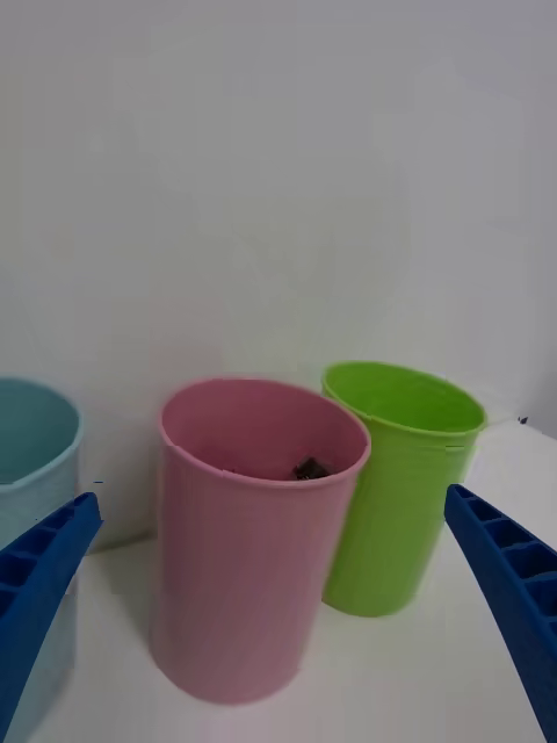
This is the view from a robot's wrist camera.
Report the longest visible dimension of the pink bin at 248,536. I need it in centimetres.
26.5 cm
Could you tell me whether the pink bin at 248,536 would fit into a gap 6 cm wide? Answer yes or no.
no
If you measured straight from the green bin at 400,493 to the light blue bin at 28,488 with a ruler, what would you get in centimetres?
29.7 cm
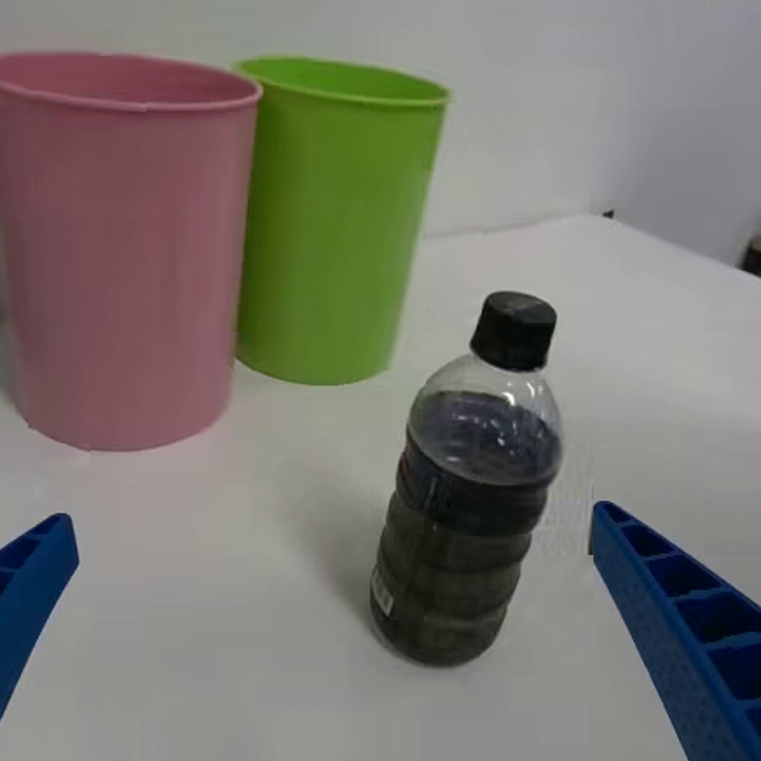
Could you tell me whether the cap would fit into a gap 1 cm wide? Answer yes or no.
no
